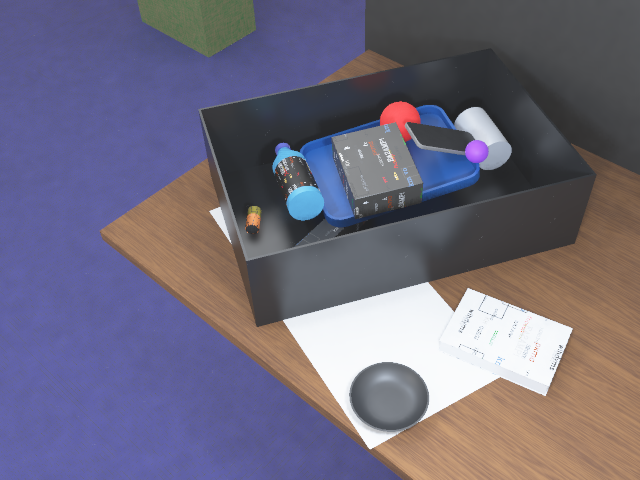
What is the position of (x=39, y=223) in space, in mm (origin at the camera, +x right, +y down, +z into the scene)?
(-1036, -61, 2762)

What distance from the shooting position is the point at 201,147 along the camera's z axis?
9.928 ft

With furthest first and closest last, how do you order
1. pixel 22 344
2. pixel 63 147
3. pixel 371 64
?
pixel 63 147 → pixel 22 344 → pixel 371 64

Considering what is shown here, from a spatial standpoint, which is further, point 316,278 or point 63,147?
point 63,147

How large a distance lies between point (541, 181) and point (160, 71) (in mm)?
2375

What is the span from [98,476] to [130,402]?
0.237 meters

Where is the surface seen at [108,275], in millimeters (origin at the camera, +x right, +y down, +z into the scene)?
(-729, 122, 2578)

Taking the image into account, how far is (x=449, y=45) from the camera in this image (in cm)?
163.7

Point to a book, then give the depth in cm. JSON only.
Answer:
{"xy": [505, 341], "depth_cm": 119.5}

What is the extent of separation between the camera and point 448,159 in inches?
56.04

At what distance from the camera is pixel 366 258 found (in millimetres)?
1223

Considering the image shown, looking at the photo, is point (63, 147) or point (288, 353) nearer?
point (288, 353)

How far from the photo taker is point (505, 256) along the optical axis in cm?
133.4

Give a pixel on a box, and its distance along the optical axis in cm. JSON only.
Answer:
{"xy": [376, 170], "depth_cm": 131.6}

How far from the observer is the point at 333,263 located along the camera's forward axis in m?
1.207

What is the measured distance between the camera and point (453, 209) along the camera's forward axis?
3.942ft

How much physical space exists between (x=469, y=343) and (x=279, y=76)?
236.4cm

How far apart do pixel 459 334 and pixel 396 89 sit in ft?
1.804

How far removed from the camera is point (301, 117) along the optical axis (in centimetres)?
148.5
